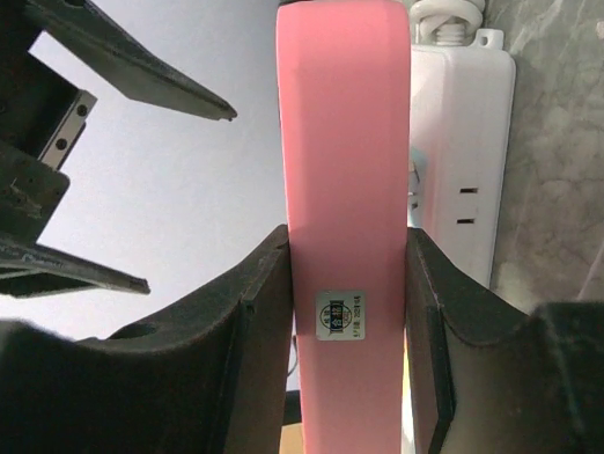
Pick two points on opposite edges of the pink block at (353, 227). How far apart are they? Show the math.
Actual size ~ 2.9 cm
Edge pixels: (289, 227), (405, 227)
Apparent size = 405 - 289 = 116 px
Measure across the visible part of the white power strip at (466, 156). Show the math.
Actual size ~ 3.4 cm
Edge pixels: (419, 155), (505, 158)
Apparent size = sqrt((505 - 419)**2 + (158 - 155)**2) = 86 px
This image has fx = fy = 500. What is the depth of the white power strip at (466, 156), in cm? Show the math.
Distance = focal length * actual size / apparent size = 500 * 3.4 / 86 = 19.8 cm
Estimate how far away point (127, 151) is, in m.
0.75
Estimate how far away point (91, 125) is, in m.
0.73
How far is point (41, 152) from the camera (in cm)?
24.1
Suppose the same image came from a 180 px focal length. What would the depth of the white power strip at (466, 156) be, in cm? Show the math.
Distance = focal length * actual size / apparent size = 180 * 3.4 / 86 = 7.1 cm
